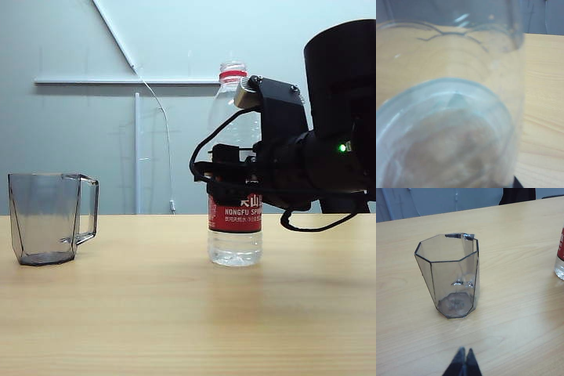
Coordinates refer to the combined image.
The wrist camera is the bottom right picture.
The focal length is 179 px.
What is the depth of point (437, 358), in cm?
21.5
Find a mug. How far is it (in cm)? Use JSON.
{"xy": [449, 279], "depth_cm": 21.4}
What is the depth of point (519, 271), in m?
0.36
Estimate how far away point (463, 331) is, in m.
0.24
